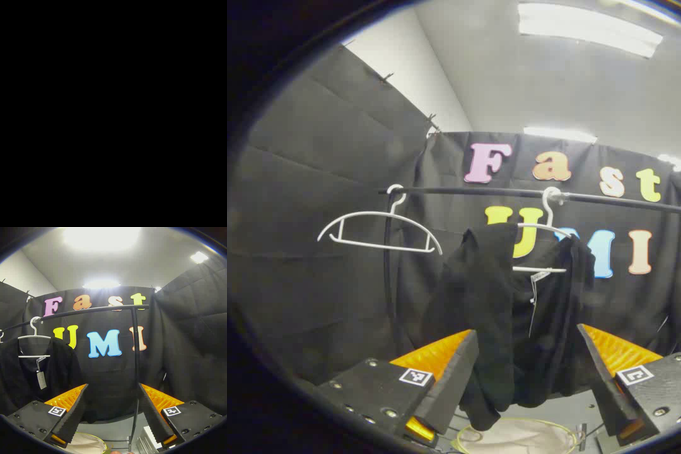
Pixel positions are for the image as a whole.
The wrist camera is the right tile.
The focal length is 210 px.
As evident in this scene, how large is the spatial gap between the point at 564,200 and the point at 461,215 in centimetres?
80.9

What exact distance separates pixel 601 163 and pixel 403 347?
1.679 meters

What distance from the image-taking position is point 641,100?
1.182 m

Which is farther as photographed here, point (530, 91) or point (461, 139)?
point (530, 91)

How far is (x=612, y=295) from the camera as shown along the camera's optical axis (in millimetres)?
696

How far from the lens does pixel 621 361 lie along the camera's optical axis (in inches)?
2.20

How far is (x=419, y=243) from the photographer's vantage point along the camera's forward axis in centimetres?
116.0

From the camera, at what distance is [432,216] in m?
1.188

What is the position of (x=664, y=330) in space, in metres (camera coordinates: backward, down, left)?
(-0.453, 0.652, -1.005)

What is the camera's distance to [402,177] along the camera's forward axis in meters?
1.251

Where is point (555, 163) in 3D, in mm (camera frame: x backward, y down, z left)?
(-1015, -435, -571)

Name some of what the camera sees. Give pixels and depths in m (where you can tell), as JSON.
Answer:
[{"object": "bare white hanger", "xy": [376, 230]}, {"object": "black garment", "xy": [512, 315]}, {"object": "black rail", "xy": [562, 195], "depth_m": 0.366}]

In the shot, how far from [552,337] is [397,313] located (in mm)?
986

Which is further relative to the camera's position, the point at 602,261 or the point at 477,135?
the point at 477,135

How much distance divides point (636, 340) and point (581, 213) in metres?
0.875

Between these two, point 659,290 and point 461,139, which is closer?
point 659,290

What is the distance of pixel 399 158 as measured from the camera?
1226 mm

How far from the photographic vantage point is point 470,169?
1.265m
